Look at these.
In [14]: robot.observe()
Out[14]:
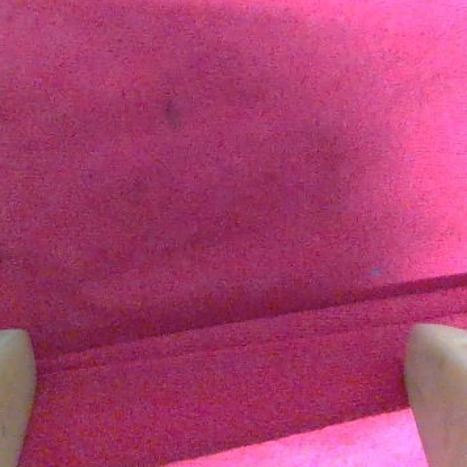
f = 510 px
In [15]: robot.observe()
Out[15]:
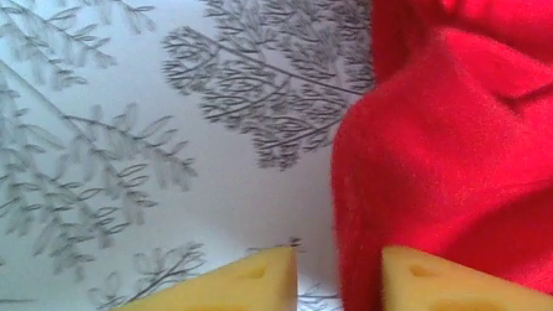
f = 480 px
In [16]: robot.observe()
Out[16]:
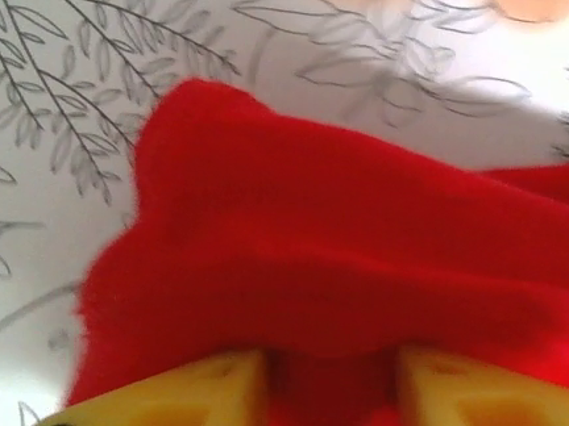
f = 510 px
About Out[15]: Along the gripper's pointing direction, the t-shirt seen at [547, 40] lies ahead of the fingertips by 41 mm.
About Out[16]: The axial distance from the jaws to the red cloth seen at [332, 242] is 9 mm.
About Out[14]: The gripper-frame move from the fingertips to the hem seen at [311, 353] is 19 mm right, 6 mm down and 5 mm forward.
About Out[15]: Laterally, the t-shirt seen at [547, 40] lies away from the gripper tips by 51 mm right.
